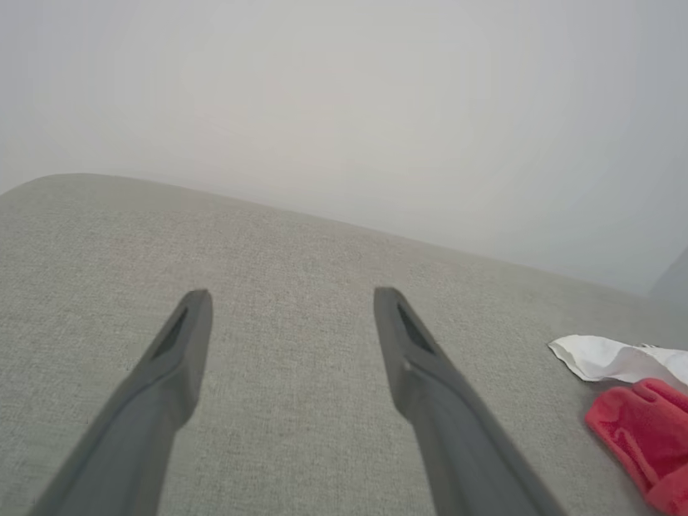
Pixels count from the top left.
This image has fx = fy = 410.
### Check whether the distance from the camera to point (531, 226) is below 1300mm. Answer in JSON.
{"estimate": true}

### Which is closer: point (118, 18), point (659, 416)? Answer in JSON.
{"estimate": "point (659, 416)"}

### Which is closer: point (29, 5), point (685, 449)? Answer in JSON.
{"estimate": "point (685, 449)"}

### Could you estimate how far point (189, 510) is from the camera? [millimeters] Answer in JSON.
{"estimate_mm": 199}

### At what distance from the camera does point (216, 200) appear? [millimeters] Answer in JSON.
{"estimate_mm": 453}

### I need the actual distance from point (216, 200) to point (659, 416), not the on-screen one. [millimeters] Answer in JSON.
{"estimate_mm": 421}

